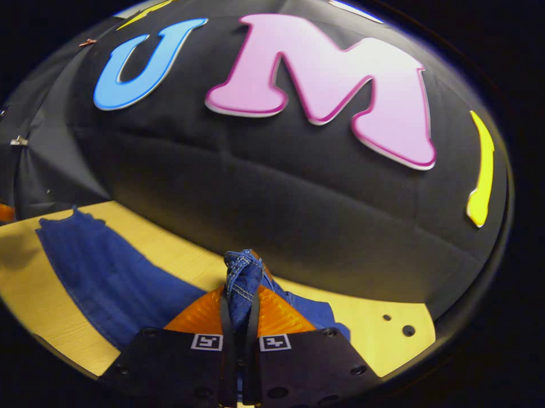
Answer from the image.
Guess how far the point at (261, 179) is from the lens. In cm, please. 43.0 cm
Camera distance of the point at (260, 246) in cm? 49.8 cm
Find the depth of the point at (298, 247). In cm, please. 48.2 cm
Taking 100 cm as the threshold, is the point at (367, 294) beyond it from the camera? no
